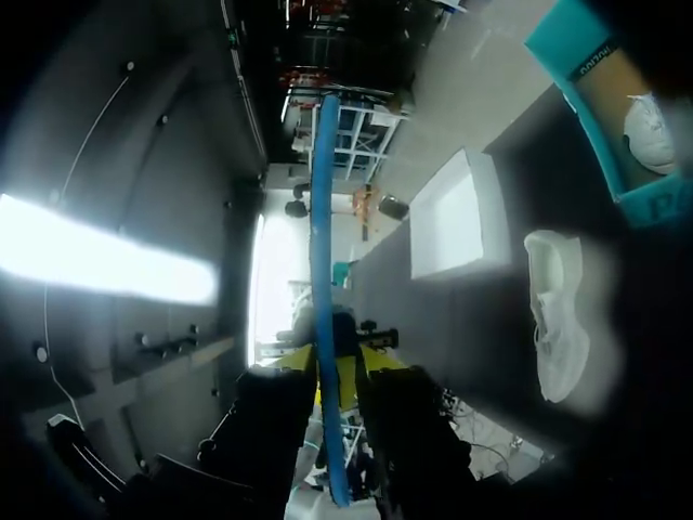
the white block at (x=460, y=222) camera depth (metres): 0.6
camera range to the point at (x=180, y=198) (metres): 2.7
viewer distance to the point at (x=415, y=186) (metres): 2.8
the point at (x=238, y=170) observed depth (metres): 4.4
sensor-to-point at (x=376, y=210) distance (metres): 4.7
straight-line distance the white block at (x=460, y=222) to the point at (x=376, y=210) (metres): 4.2
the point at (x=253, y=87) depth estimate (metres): 3.0
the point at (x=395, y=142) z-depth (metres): 3.5
